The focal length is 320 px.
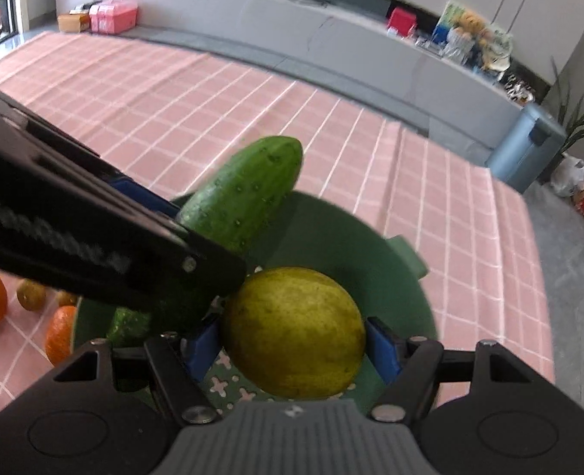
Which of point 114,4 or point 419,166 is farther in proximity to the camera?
point 114,4

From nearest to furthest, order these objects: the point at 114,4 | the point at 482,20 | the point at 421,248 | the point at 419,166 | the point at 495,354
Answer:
1. the point at 495,354
2. the point at 421,248
3. the point at 419,166
4. the point at 482,20
5. the point at 114,4

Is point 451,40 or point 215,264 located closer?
point 215,264

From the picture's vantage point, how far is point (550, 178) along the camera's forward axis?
1416mm

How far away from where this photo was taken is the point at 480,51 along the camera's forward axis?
1.240 metres

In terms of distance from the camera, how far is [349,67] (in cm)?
143.4

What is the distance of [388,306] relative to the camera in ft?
0.633

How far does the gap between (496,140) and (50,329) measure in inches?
71.86

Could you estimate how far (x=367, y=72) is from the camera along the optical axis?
4.681 ft

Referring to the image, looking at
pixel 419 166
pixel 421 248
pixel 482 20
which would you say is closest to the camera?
pixel 421 248

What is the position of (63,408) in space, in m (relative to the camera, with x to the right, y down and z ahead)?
(-0.050, 0.036, 0.049)

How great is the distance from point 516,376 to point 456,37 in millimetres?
1713

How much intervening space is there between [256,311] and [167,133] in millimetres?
305

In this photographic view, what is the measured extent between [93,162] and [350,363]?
0.149 m

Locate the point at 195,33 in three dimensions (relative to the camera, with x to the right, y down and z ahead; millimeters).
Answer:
(-554, -1164, 1516)

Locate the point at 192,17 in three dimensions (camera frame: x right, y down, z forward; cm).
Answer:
(-55.5, -123.0, 143.8)

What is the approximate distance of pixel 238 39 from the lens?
4.869 feet

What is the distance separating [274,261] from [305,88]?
0.345m

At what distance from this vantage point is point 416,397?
0.199ft

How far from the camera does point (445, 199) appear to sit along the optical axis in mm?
380

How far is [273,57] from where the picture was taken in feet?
4.852

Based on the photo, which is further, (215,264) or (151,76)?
(151,76)

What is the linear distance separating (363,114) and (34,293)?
0.466 m
